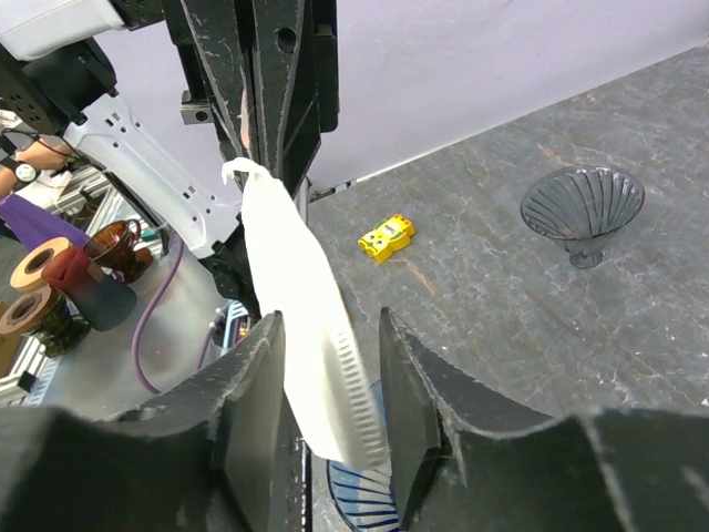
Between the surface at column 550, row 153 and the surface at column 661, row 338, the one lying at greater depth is the surface at column 550, row 153.
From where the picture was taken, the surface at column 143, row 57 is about 72.2 cm away.
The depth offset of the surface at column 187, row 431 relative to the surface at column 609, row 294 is -42.9 cm.
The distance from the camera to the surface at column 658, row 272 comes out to 48.4 cm.
